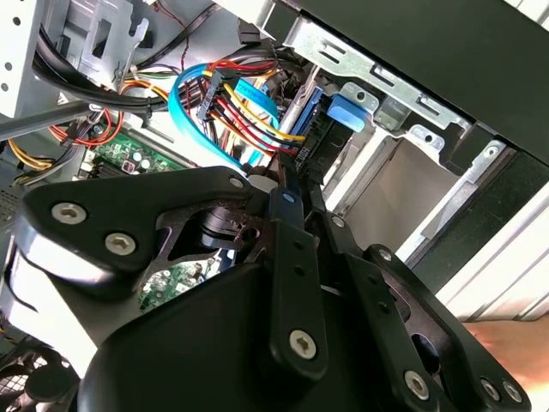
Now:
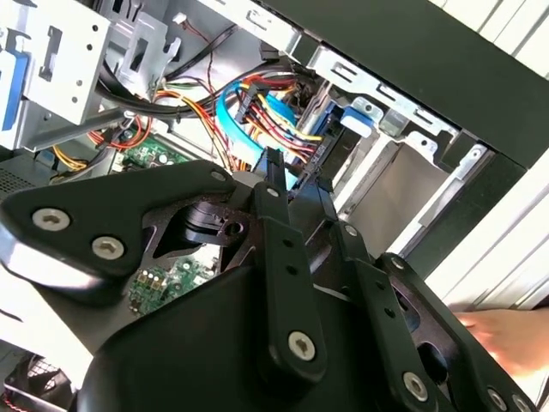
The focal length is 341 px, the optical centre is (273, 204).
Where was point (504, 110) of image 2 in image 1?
[530, 97]
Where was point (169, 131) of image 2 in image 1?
[144, 126]
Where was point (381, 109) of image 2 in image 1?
[376, 97]
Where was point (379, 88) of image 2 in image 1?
[374, 71]
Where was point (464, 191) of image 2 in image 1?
[477, 198]
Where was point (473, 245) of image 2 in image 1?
hidden
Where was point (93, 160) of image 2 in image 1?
[60, 159]
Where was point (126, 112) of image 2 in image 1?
[91, 105]
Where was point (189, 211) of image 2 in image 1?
moved
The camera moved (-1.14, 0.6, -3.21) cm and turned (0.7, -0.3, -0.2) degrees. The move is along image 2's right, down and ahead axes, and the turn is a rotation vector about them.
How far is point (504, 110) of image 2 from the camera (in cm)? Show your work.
Match in image 1: (530, 97)
Lens distortion: small
Without the rotation = (530, 97) rotated by (-0.7, 0.3, 0.2) degrees = (532, 102)
Shift in x = 532 - 504 = 28 px
Pixels from centre = 532 - 273 = 259 px
Depth = (focal length × move right - pixels from centre × move ahead) / shift = (341 × (-1.14) - 259 × (-3.21)) / 28 = (-388.74 - (-831.39)) / 28 = 442.65 / 28 = 15.8 cm
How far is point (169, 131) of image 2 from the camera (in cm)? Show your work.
Match in image 1: (144, 126)
Lens distortion: small
Without the rotation = (144, 126) rotated by (-0.7, 0.3, 0.2) degrees = (147, 130)
Shift in x = 147 - 169 = -22 px
Pixels from centre = 147 - 273 = -126 px
Depth = (focal length × move right - pixels from centre × move ahead) / shift = (341 × (-1.14) - (-126) × (-3.21)) / (-22) = (-388.74 - 404.46) / (-22) = -793.2 / (-22) = 36.1 cm
